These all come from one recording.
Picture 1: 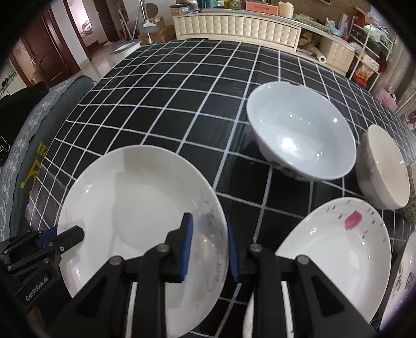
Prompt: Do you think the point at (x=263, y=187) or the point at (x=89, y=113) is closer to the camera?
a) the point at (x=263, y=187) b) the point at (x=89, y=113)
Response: a)

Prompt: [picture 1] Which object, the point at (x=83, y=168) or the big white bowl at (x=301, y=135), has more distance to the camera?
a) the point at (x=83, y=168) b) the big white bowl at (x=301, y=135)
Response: a)

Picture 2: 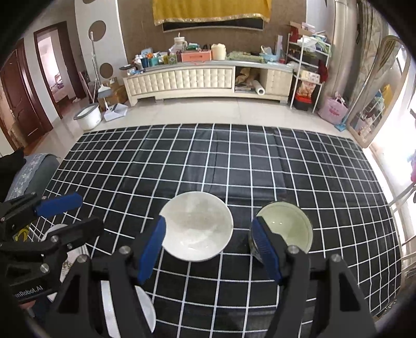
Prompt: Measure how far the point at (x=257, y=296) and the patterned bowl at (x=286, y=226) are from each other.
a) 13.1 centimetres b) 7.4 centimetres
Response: a)

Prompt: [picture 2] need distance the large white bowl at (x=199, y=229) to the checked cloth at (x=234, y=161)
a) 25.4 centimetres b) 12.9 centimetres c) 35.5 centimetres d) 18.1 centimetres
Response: d)

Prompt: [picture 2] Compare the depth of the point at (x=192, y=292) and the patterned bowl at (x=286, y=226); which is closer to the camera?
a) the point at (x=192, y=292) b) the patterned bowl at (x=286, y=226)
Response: a)

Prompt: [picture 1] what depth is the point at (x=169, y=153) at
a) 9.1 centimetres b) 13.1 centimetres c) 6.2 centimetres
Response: b)

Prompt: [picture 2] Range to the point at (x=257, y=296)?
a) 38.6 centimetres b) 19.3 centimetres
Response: b)

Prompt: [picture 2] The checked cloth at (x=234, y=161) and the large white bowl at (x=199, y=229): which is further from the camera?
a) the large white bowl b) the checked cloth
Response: b)

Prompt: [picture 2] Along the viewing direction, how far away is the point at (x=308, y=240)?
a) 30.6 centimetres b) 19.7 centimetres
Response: b)

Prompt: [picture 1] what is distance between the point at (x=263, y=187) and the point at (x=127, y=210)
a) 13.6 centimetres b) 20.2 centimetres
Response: a)

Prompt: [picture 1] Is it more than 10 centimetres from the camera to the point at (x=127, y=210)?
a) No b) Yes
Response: b)

